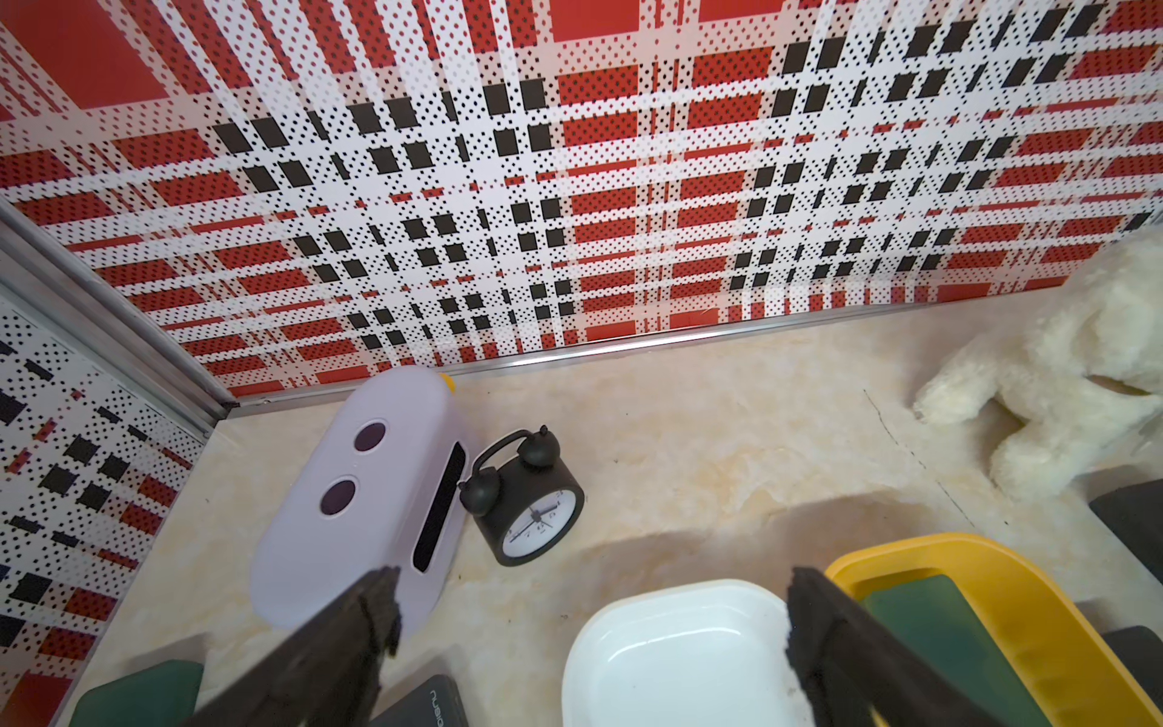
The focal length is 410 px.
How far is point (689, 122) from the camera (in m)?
0.379
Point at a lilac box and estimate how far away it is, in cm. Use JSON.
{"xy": [364, 497], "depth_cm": 29.4}
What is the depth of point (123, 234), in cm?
37.9
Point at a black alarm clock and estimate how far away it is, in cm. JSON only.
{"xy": [527, 503], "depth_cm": 31.3}
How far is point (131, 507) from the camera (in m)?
0.439
